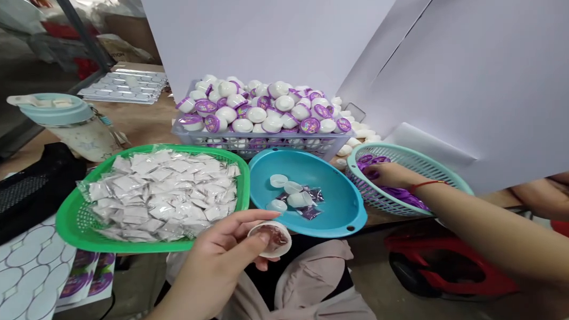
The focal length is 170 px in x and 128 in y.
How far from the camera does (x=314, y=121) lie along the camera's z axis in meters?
0.396

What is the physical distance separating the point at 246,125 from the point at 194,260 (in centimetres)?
32.1

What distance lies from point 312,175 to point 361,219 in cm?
18.1

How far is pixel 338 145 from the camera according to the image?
47.3cm

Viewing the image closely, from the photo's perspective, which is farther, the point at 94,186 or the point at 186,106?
the point at 186,106

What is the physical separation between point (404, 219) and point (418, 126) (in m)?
0.506

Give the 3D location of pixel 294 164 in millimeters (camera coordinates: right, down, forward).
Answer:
(24, 15, 443)

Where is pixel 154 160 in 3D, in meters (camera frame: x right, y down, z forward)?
(-0.265, 0.001, 0.309)

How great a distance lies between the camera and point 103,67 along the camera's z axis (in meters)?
0.705

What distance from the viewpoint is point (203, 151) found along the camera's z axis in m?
0.360

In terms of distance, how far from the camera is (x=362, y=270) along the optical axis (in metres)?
1.012

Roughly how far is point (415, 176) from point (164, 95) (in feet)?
3.100

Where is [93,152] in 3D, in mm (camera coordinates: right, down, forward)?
(-437, -25, 333)

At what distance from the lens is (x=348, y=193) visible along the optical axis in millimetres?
388

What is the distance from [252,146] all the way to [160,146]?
20.3 cm

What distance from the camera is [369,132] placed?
2.389 feet

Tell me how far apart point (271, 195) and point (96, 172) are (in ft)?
1.118

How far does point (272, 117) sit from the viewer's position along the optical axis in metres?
0.359

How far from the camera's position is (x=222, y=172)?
352 millimetres
